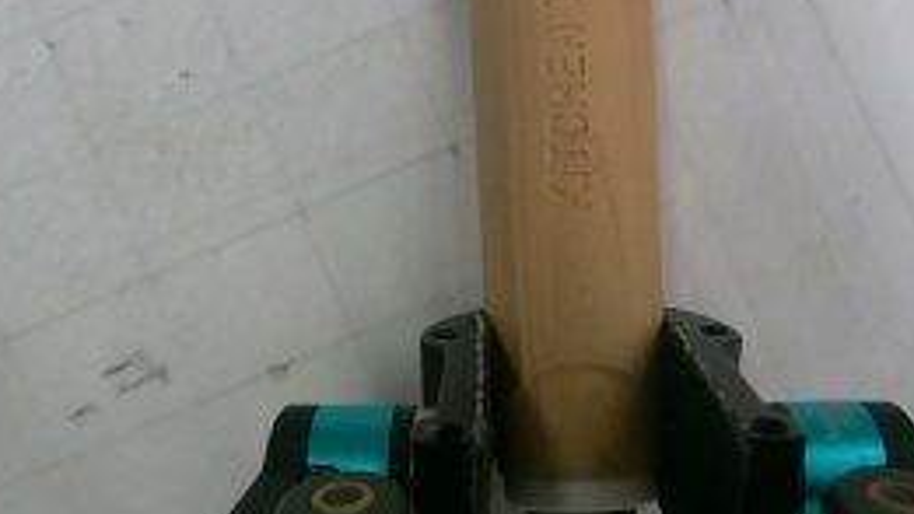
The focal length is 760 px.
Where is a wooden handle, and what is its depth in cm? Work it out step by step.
Location: (562, 12)
Endpoints: (484, 221), (656, 213)
Apparent span = √((656 − 484)² + (221 − 213)²) = 172 px
Actual span ≈ 1.9 cm
Depth = focal length × actual span / apparent span = 760 × 1.9 / 172 = 8.4 cm
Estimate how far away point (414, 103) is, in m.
0.11
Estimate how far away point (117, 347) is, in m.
0.11
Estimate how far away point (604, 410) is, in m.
0.08
